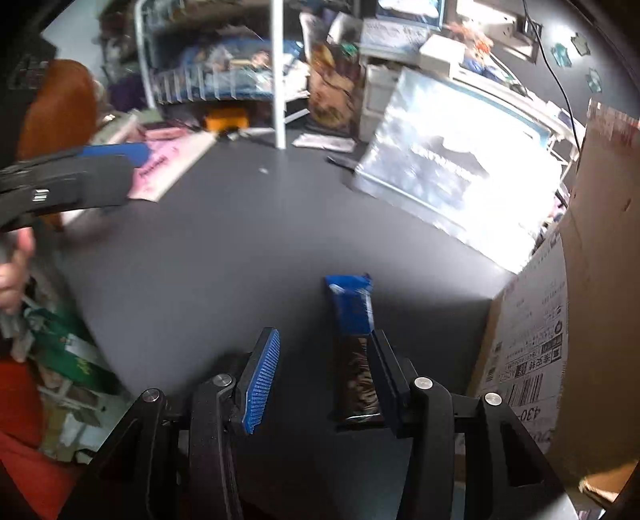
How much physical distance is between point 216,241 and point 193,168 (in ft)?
0.536

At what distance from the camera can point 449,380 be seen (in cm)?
14.0

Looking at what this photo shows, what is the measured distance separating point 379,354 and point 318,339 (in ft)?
0.224

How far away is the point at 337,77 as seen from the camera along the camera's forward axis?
274mm

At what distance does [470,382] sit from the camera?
0.137m

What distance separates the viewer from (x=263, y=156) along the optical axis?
0.299 metres

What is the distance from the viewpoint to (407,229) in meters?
0.224

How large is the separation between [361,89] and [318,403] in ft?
1.217

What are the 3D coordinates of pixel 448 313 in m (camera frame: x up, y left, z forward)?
(-0.032, -0.100, 0.172)

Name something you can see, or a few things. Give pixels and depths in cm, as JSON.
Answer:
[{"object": "dark desk", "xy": [240, 248], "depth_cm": 20.2}]

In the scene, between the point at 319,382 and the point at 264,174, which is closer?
the point at 319,382

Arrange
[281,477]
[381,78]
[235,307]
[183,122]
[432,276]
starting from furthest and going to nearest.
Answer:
[183,122]
[381,78]
[432,276]
[235,307]
[281,477]

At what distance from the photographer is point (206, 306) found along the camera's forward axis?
168 mm

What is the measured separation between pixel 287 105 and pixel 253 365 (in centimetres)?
36.4

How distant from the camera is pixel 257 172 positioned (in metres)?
0.274

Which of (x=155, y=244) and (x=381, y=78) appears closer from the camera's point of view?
(x=155, y=244)

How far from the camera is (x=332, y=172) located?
0.277 meters

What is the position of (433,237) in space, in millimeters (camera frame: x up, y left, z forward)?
(33, -111, 219)
